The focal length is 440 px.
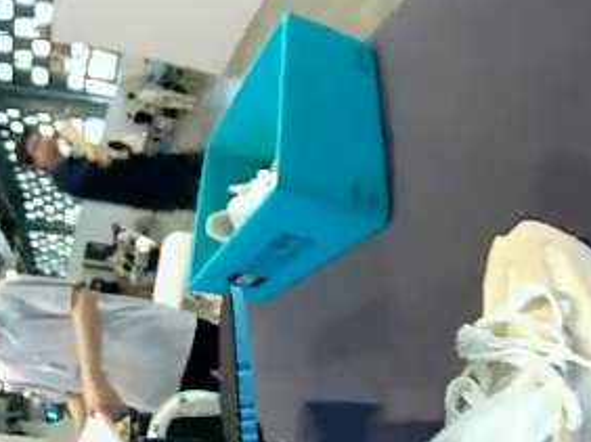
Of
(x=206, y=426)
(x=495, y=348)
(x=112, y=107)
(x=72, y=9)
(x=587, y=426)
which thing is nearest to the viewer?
(x=587, y=426)

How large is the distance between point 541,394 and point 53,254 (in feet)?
27.758

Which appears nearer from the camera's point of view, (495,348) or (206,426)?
(495,348)

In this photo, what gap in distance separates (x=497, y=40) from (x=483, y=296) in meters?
0.254

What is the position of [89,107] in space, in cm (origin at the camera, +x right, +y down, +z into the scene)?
(-340.5, -206.7, 674.1)

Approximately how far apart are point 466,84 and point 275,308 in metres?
0.468

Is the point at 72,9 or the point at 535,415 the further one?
the point at 72,9

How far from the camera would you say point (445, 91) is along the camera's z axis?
1.463ft

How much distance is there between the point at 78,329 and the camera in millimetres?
1080

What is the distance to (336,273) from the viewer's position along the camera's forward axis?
0.562m

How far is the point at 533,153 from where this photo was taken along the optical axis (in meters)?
0.321

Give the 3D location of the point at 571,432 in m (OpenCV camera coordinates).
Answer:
(0.121, 0.084, 0.147)

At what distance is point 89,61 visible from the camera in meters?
6.149

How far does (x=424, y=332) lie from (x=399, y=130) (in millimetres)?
242

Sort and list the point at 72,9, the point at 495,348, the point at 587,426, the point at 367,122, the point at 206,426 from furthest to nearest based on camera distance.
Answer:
the point at 72,9 > the point at 367,122 > the point at 206,426 > the point at 495,348 > the point at 587,426

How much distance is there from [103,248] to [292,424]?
22.362 ft

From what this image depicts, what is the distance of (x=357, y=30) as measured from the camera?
2700 mm

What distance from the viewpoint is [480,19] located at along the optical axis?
412 mm

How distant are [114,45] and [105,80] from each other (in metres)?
0.889

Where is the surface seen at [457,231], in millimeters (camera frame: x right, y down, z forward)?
(147, 5, 383)

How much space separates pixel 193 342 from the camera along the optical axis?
4.189ft

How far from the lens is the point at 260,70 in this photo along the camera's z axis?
0.662 metres

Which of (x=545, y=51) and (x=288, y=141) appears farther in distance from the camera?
(x=288, y=141)
